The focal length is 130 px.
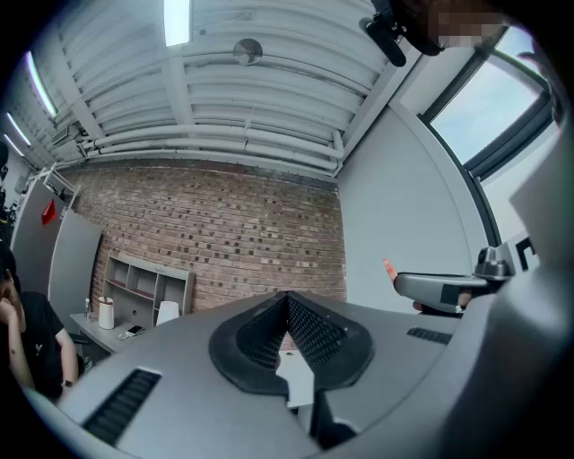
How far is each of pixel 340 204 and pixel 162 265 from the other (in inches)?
75.44

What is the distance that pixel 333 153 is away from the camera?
3.876ft

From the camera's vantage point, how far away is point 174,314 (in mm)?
590

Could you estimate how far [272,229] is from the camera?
4.047ft

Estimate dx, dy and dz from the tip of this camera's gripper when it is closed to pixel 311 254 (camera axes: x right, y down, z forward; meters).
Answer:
(0.232, 0.203, 1.139)

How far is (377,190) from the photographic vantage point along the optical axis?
105.7 centimetres

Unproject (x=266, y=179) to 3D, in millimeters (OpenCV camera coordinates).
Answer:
(-212, -517, 1420)

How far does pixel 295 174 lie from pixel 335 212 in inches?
25.73

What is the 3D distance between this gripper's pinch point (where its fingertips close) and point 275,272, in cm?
105.7

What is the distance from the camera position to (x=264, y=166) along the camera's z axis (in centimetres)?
146.8

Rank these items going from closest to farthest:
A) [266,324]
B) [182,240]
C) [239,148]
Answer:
1. [266,324]
2. [182,240]
3. [239,148]

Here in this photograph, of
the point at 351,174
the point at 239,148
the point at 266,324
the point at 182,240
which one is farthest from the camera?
the point at 351,174

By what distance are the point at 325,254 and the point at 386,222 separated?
2.033ft

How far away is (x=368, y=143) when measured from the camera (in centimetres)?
117.0

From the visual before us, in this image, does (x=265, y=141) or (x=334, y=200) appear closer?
(x=265, y=141)

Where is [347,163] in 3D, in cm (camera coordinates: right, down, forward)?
(76.3, -79.3, 151.0)

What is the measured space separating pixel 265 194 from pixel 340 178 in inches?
39.33

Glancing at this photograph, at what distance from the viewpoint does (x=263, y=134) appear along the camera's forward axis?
1.04 meters

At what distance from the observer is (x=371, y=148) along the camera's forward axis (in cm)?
112.4

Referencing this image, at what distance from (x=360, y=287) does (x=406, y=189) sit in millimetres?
900

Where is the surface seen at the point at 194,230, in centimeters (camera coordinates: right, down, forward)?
(-80.1, 3.3, 104.5)

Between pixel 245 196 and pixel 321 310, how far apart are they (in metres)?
1.33

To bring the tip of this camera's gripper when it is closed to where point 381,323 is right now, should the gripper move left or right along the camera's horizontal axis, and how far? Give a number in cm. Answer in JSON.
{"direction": "right", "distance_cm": 4.0}

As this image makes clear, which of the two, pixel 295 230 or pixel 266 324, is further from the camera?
pixel 295 230

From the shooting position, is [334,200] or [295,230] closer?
[295,230]

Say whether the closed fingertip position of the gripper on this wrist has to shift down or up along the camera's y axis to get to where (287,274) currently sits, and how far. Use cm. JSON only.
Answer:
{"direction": "down", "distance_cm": 35.9}

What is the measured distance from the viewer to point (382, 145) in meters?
0.99
